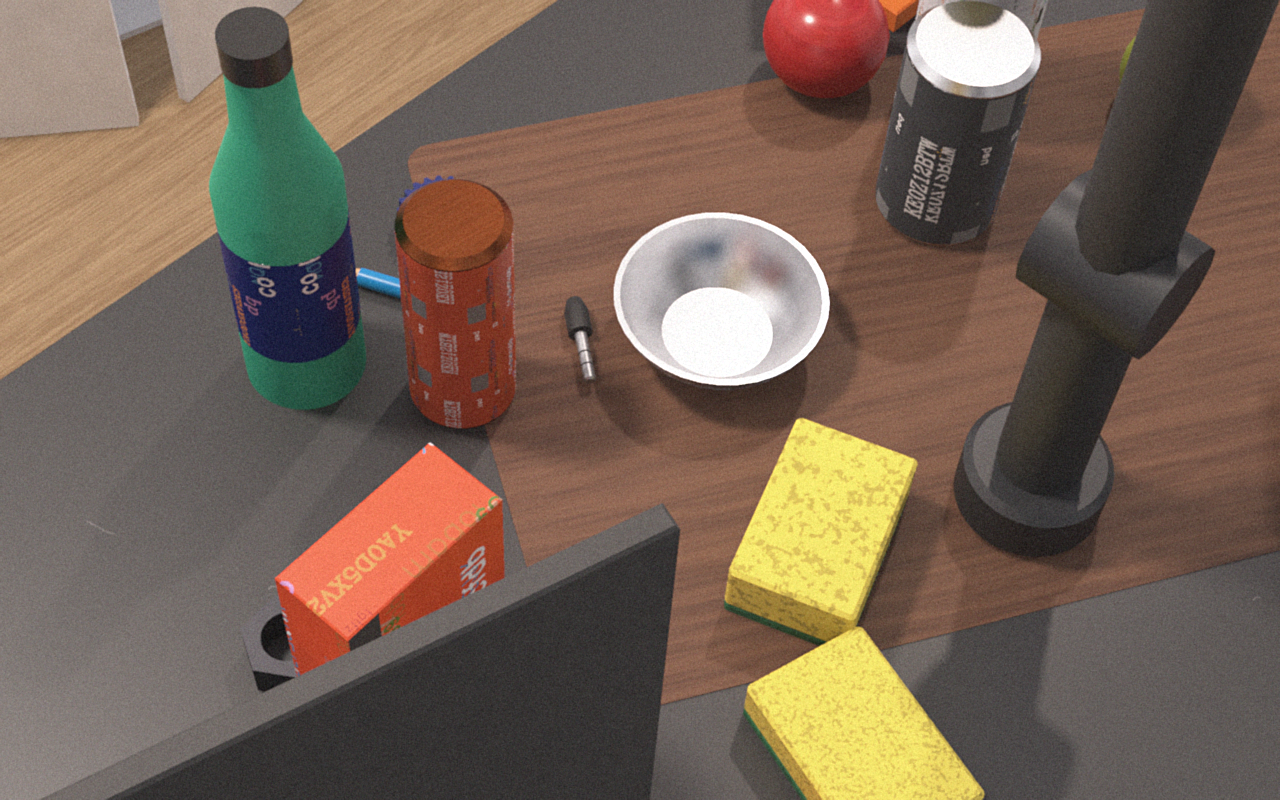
In terms of distance from the camera, does the bottle at (283, 224) exceed the plug at (580, 334)? (Y/N) Answer: N
How far off is the can at (955, 121) from whoever took this picture, in centimeters? Answer: ~98 cm
Distance of the spot at (658, 378) from the lens, in centimeters? Answer: ~101 cm
Going by depth from the camera, is the spot at (494, 329) the nearer one relative to the spot at (883, 51)? (Y/N) Answer: Y
Distance, the bottle at (283, 224) to the can at (955, 121), in centimeters? Answer: ~33 cm
Q: distance between the plug at (580, 334) and the spot at (686, 539), in centimeters? Answer: ~13 cm
The spot at (686, 539) — depth, in centimeters? Answer: ~96 cm
